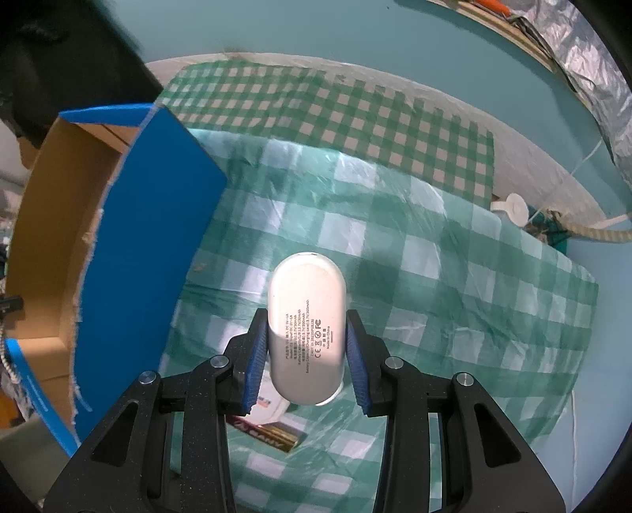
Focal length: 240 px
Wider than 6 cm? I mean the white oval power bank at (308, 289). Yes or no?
No.
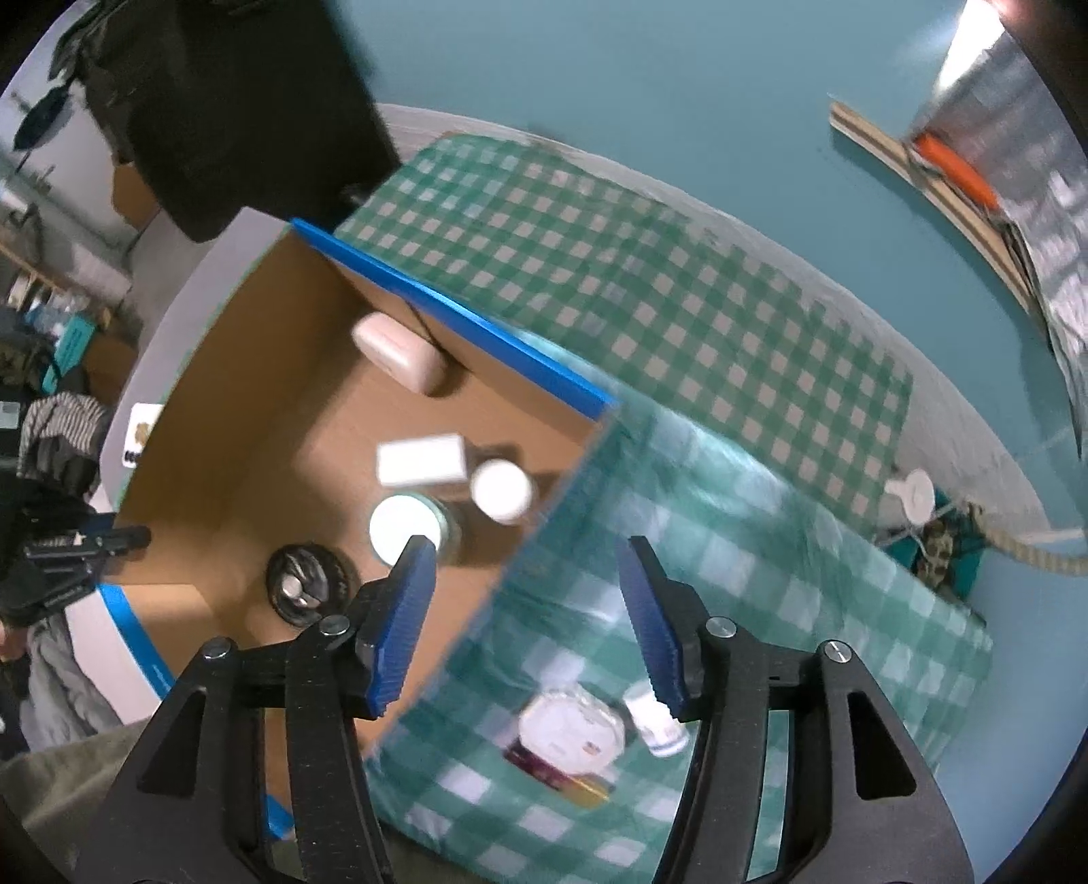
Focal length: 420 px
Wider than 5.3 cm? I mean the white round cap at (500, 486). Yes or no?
No.
